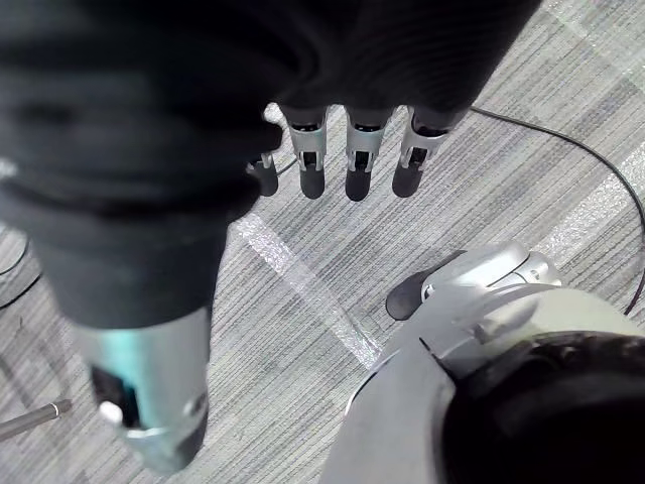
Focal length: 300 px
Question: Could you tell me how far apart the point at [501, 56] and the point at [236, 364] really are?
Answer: Approximately 679 millimeters

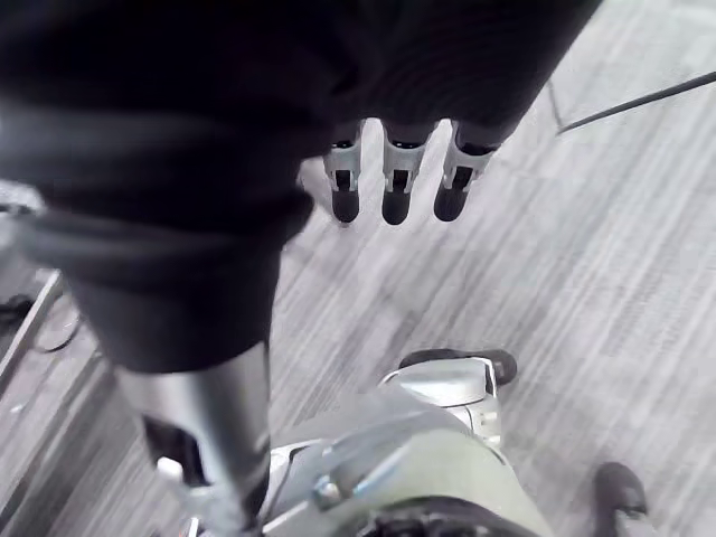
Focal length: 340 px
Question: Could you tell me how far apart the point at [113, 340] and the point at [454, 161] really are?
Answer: Approximately 134 millimeters

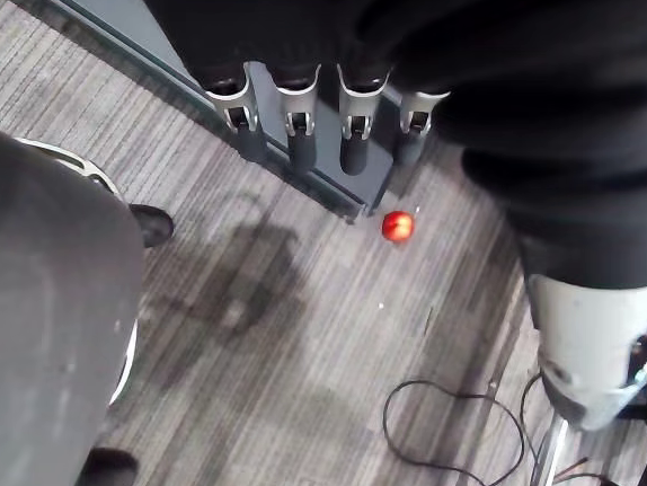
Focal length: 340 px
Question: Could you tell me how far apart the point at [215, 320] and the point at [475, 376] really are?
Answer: Approximately 601 millimeters

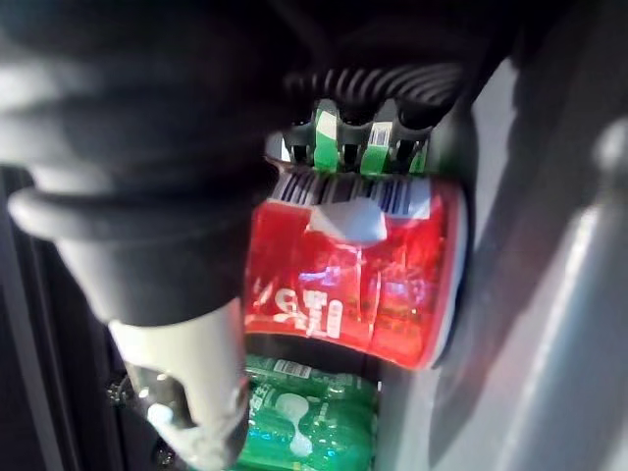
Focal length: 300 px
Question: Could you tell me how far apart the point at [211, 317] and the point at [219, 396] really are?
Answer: Approximately 25 millimeters

